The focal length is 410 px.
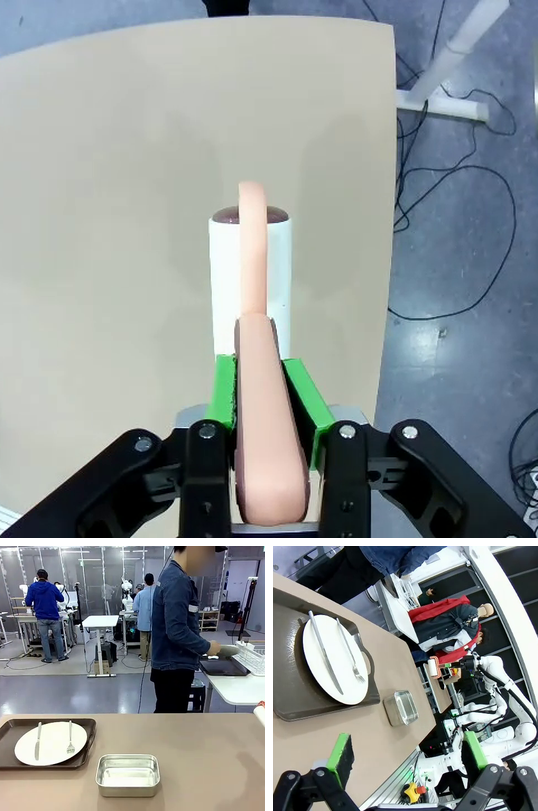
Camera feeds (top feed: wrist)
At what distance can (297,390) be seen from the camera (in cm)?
13.3

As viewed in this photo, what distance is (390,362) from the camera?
3.962 ft

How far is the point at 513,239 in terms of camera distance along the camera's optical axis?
1130 millimetres

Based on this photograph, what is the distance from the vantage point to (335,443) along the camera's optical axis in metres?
0.104

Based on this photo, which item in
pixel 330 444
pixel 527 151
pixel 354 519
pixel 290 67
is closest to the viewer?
pixel 354 519

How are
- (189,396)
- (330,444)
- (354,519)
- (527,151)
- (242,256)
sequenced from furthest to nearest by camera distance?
(527,151), (189,396), (242,256), (330,444), (354,519)

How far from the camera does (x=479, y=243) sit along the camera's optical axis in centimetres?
114.5

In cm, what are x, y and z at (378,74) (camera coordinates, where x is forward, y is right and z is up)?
(33.0, 9.8, 17.7)

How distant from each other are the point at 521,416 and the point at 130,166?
145.0 centimetres

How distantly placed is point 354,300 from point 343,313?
15 millimetres

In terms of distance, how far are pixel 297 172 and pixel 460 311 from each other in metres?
1.032

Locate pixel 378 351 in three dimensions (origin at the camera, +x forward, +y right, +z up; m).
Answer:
(0.352, 0.099, -0.074)

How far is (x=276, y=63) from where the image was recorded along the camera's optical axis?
33.7 cm

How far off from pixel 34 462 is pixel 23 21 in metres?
1.664

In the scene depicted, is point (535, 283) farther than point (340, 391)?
Yes

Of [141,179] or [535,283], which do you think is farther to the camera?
[535,283]

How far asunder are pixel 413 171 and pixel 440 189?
10.0 centimetres

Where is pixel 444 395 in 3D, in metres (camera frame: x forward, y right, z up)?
(1.199, 0.574, -0.411)

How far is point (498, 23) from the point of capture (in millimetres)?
1058

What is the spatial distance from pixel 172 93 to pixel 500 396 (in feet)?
4.434

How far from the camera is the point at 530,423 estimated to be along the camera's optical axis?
117.5 cm

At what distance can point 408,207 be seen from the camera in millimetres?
1158
